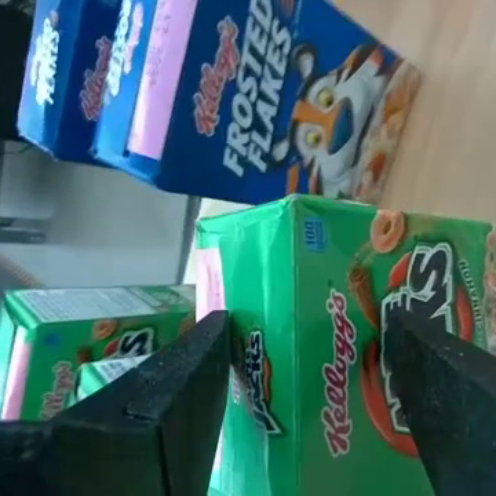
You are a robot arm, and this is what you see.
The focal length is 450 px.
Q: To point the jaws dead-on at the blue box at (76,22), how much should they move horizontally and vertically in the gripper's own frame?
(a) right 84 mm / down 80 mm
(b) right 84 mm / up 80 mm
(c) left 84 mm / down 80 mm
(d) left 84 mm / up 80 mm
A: d
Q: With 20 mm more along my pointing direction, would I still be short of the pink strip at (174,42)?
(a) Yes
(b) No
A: a
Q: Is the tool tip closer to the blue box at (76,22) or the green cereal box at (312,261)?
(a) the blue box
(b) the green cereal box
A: b
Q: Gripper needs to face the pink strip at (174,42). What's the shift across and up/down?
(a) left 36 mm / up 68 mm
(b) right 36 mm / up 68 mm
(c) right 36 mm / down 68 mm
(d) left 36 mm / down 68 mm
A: a
